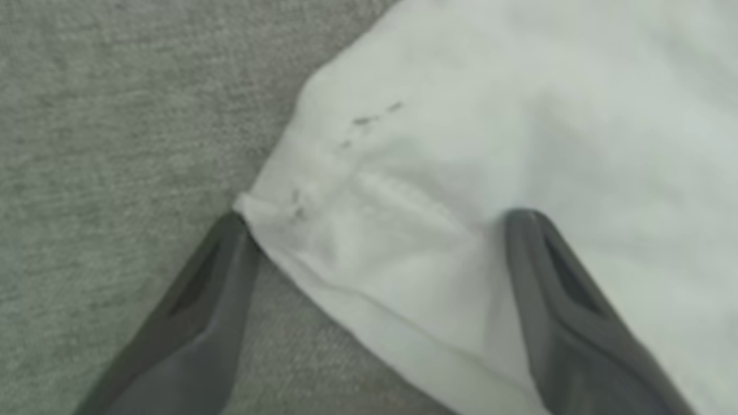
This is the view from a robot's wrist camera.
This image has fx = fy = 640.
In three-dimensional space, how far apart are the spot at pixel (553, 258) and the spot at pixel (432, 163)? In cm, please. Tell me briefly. Somewhere around 2.2 cm.
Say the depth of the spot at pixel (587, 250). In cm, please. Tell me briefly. It's 10.4 cm away.
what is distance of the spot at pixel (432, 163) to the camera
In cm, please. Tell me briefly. That's 9.5 cm.
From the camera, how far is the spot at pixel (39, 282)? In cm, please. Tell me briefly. 9.0 cm, roughly.
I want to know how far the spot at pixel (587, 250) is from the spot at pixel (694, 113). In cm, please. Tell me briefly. Around 2.8 cm, point to point.
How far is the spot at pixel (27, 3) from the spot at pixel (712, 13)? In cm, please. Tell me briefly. I'd say 10.5 cm.
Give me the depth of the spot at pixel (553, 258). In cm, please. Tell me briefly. I'd estimate 9.3 cm.
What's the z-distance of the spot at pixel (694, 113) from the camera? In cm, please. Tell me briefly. Around 10.4 cm.
